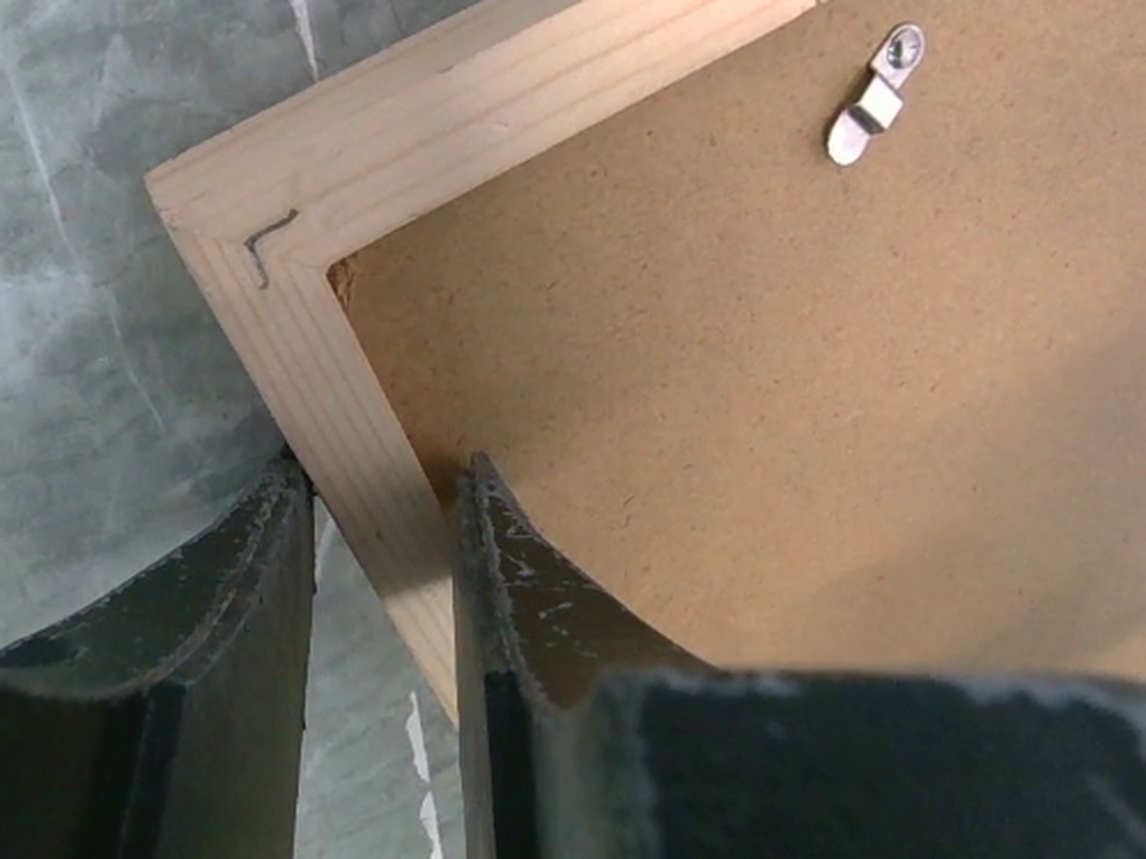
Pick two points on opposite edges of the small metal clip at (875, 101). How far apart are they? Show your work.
Actual size ≈ 2.3 cm
Edge pixels: (839, 164), (919, 28)
Apparent size = sqrt((919 - 839)^2 + (164 - 28)^2) = 158 px
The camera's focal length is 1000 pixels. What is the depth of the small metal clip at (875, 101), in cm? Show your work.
Distance from the camera = focal length * actual size / apparent size = 1000 * 2.3 / 158 = 14.6 cm
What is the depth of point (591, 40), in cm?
11.8
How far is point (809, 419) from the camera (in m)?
0.172
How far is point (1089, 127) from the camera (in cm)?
16.7
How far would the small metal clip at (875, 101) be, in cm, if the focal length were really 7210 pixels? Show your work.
Distance from the camera = focal length * actual size / apparent size = 7210 * 2.3 / 158 = 105.0 cm
